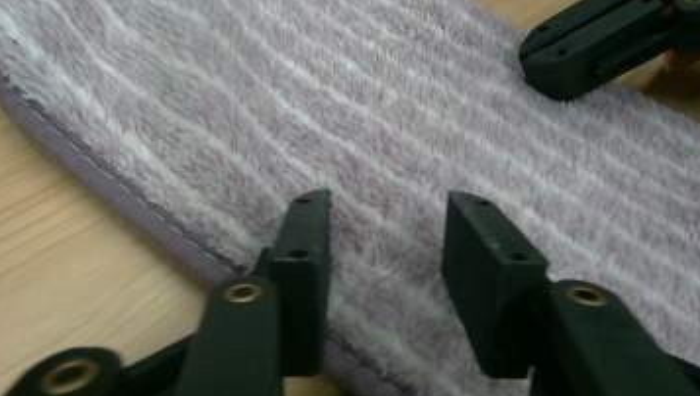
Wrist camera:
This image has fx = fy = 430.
Where in the image can you see the towel?
(x=373, y=104)
depth from camera for the point at (x=306, y=53)
Report lengths in centimetres. Reply in plain English.
The scene depth at the point at (x=306, y=53) is 16.2 centimeters.
From this vantage point, how far off is the point at (x=140, y=204) (centimetres)? Reply in plain English.
The distance between the camera and the point at (x=140, y=204) comes out to 10.2 centimeters.
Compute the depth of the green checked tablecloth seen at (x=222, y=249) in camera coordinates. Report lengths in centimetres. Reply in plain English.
No green checked tablecloth in view, so I can't say.
